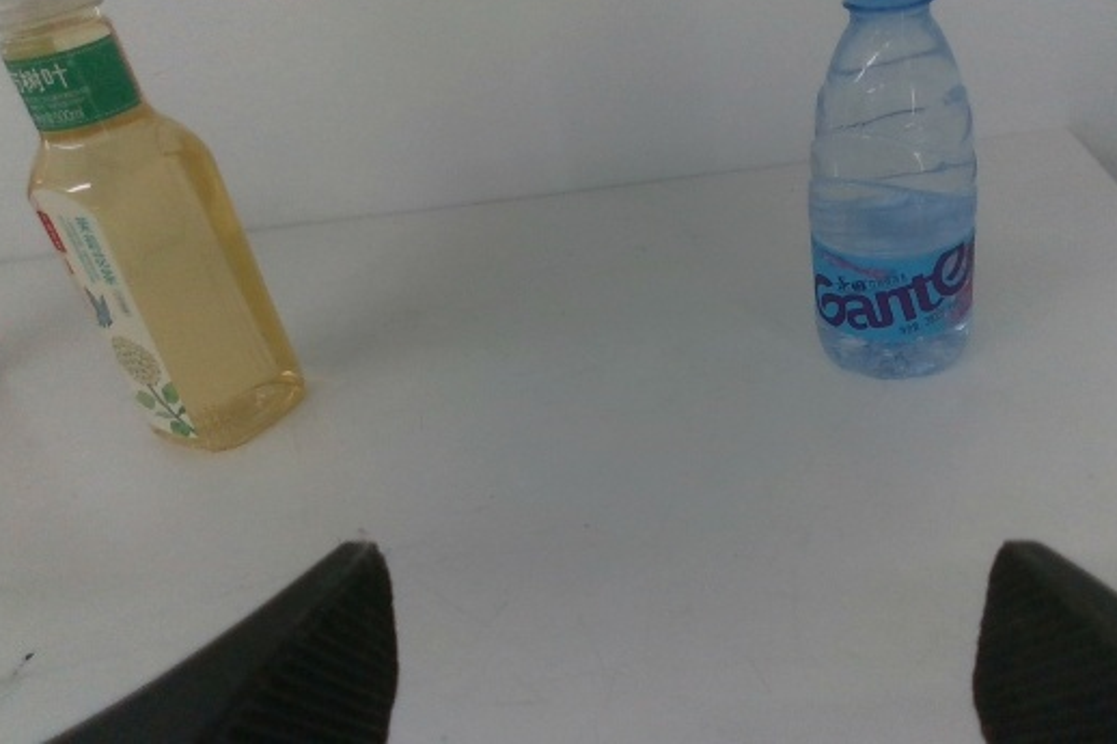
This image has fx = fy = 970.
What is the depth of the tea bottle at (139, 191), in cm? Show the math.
Actual size ≈ 7.0 cm
Endpoints: (49, 240), (209, 155)
Size in the image = √((209 − 49)² + (240 − 155)²) = 181 px
Depth = focal length × actual size / size in the image = 970 × 7.0 / 181 = 37.5 cm
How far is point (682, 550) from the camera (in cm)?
34.0
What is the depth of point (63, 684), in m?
0.329
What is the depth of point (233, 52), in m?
0.588
